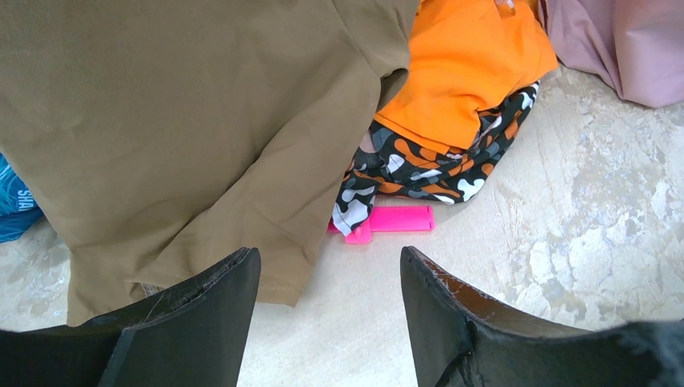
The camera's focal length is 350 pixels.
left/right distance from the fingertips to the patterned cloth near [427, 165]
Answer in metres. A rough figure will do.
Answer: 0.09 m right or so.
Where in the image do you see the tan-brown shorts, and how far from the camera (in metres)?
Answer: [177, 120], 0.20 m
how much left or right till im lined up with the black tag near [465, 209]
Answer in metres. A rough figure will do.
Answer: I don't see any black tag in this image.
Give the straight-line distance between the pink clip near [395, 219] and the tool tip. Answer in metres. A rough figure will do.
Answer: The pink clip near [395, 219] is 0.20 m away.
